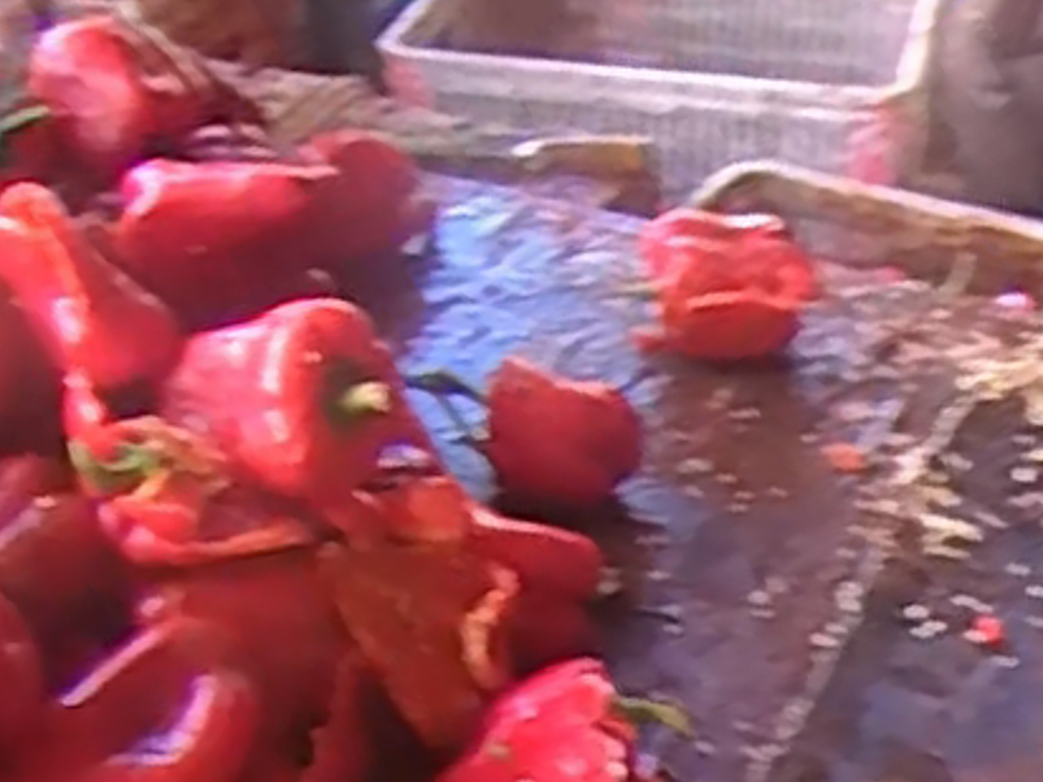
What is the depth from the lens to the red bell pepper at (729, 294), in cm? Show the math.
Edge pixels: (647, 281), (818, 281)
Actual size parallel to the image plane ≈ 10.6 cm
Apparent size = 818 − 647 = 171 px
Focal length ≈ 1720 px
Depth = focal length × actual size ÷ apparent size = 1720 × 10.6 ÷ 171 = 106.6 cm
